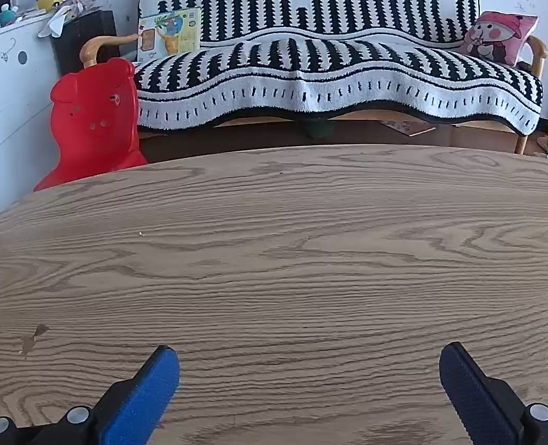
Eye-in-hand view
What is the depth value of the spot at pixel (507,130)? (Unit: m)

0.927 m from the camera.

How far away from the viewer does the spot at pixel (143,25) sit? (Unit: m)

I'd estimate 1.183 m.

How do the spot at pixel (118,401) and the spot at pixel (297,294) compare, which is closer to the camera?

The spot at pixel (118,401) is in front.

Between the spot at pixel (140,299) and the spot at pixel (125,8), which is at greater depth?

Probably the spot at pixel (125,8).

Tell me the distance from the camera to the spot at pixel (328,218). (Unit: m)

0.322 m.

